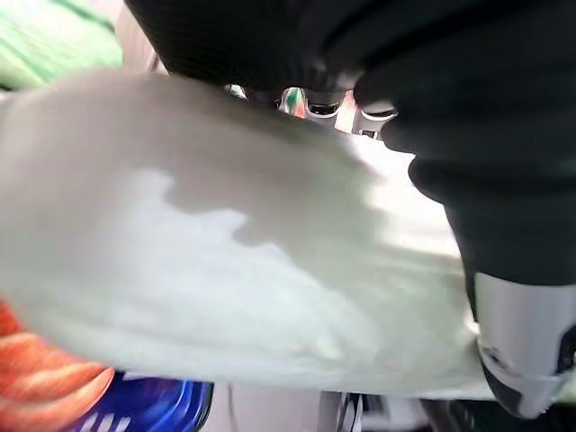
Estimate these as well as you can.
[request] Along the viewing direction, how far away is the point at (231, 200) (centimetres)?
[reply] Maybe 7.3 cm.
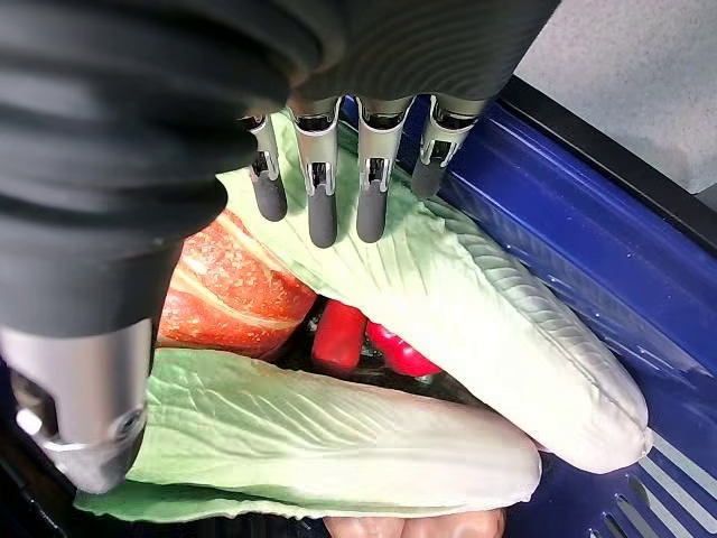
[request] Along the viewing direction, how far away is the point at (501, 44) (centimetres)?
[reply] Maybe 6.5 cm.
